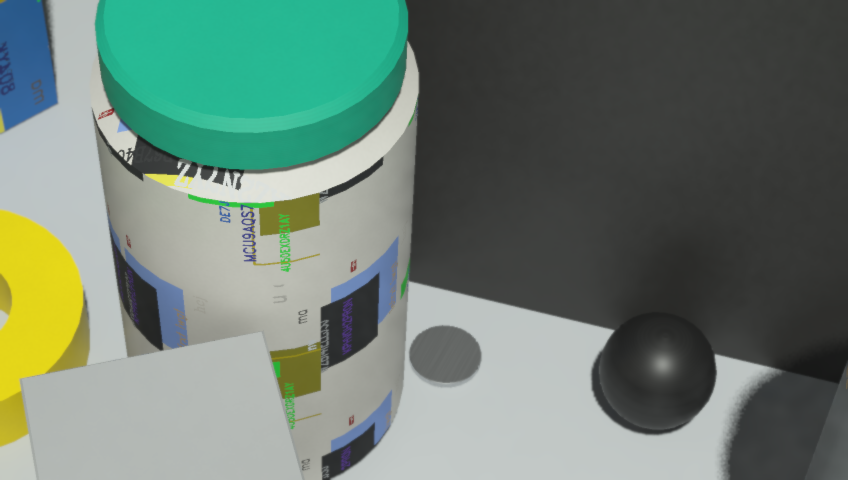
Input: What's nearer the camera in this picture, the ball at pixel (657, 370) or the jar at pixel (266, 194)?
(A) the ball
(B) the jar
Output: B
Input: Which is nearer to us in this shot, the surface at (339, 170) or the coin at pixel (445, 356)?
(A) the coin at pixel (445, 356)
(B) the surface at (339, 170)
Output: B
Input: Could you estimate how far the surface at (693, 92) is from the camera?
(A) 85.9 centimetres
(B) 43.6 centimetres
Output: B
